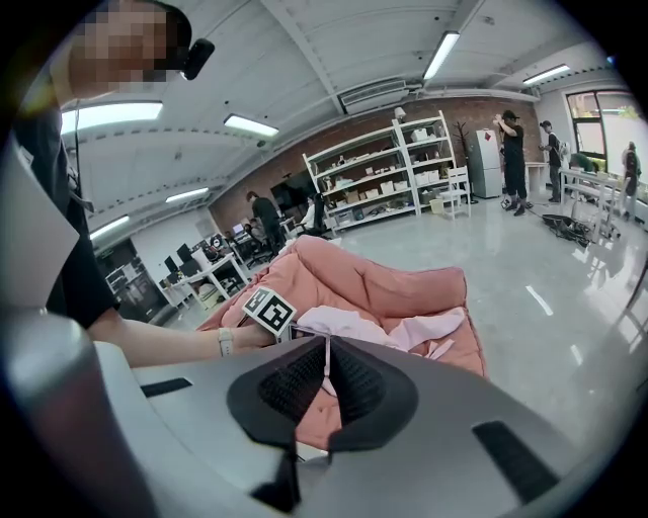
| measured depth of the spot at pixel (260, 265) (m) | 4.14 |
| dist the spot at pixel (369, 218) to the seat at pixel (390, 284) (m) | 3.33 |
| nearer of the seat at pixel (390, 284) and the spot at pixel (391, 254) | seat at pixel (390, 284) |
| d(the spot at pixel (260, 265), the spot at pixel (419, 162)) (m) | 4.76 |
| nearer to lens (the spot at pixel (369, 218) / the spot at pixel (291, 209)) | spot at pixel (369, 218) |
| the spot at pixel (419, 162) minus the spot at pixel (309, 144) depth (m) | -0.73 |
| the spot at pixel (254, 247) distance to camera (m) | 4.38 |
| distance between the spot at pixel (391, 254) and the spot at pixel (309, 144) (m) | 3.54 |
